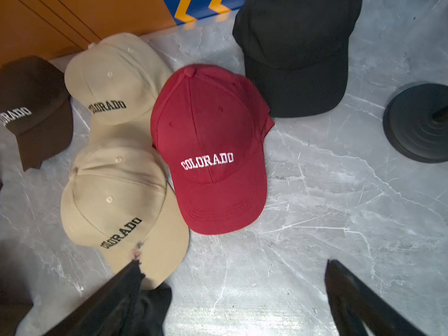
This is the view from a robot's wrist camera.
Input: how far sideways is the beige cap at pixel (120, 212) from the tool tip
Measure in inches. Tell me briefly.
Output: Roughly 7.0 inches to the left for the beige cap at pixel (120, 212).
Input: Looking at the image, how far left or right of the fingertips is the red cap at pixel (212, 123), in inches? Tell me briefly.
Output: For the red cap at pixel (212, 123): 1.2 inches to the left.
Input: How far should the end effector advance along its axis to be level with the beige cap at pixel (120, 212), in inches? Tell me briefly.
Output: It's 6.6 inches.
Input: The red cap at pixel (212, 123): how far in front of the fingers, along the direction the hand points, in inches? Tell me briefly.
Output: I'd say 7.4 inches.
